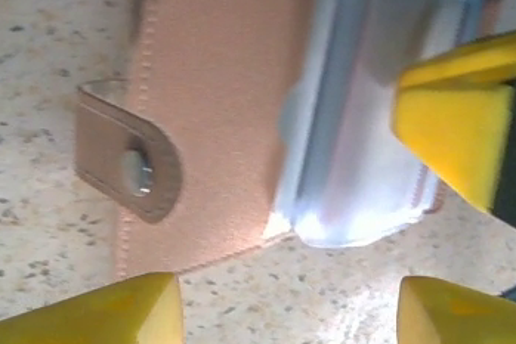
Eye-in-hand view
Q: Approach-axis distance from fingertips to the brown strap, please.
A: Approximately 1.8 in.
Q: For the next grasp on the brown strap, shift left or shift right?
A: Left.
